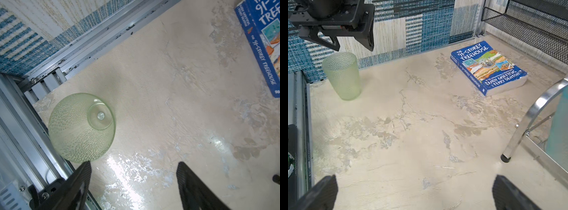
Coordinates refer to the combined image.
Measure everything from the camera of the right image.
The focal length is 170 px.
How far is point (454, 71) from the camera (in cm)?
53.3
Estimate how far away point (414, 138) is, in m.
0.361
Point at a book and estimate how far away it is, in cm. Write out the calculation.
Location: (488, 67)
Opposite edges: (460, 49), (510, 87)
Size in the image = √((510 - 460)² + (87 - 49)²) = 63 px
Real size ≈ 19.6 cm
Distance from the camera = focal length · real size / size in the image = 170 · 19.6 / 63 = 52.9 cm
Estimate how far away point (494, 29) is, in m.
0.711
